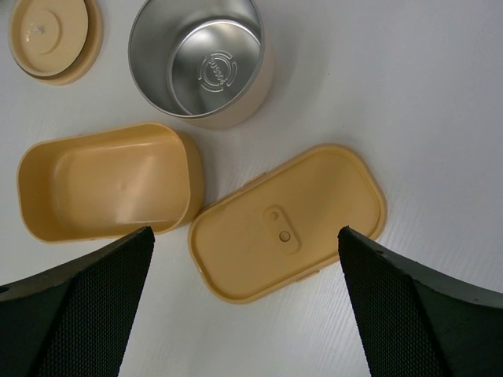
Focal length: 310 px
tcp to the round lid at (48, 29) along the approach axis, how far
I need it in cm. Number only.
27.2
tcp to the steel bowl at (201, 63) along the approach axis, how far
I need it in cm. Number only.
20.8
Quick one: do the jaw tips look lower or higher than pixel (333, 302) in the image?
higher
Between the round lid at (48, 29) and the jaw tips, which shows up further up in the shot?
the round lid at (48, 29)
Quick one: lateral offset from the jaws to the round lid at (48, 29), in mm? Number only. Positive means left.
219
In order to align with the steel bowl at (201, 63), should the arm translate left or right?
left
